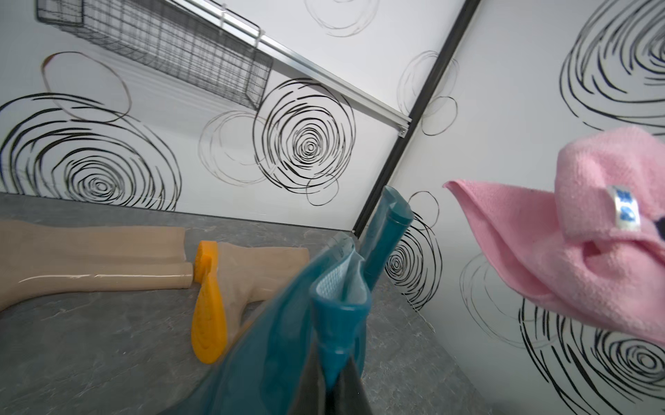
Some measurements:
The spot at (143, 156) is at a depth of 0.54 meters.
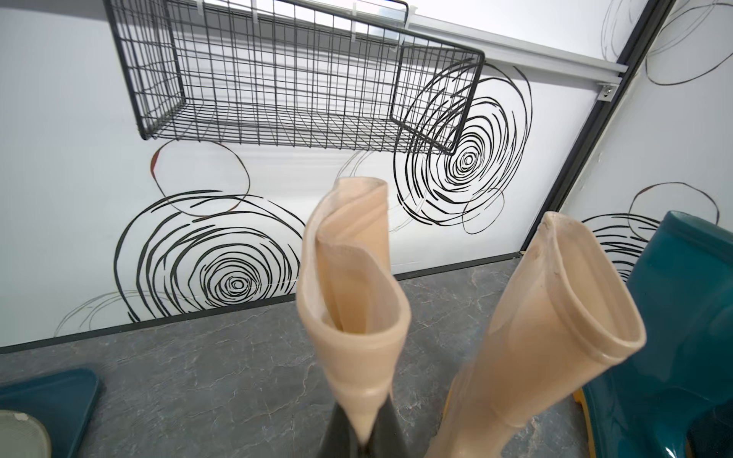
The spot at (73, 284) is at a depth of 0.38 meters.
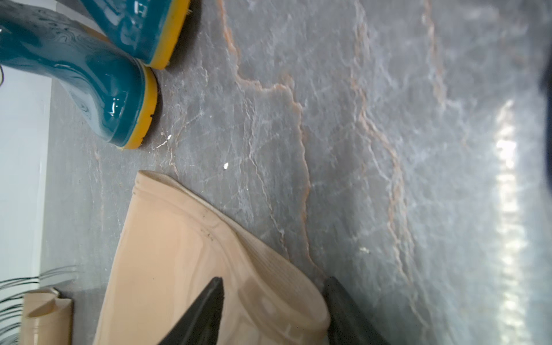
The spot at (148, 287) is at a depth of 0.16 meters.
